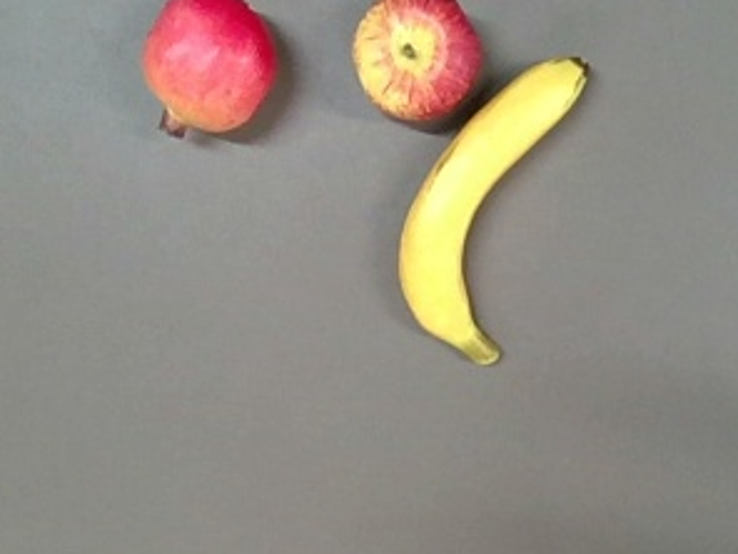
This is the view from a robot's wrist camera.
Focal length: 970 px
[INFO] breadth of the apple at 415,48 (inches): 2.9
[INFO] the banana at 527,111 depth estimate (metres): 0.564
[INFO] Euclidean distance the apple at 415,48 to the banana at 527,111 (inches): 3.0
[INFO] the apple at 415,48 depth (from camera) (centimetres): 53.7
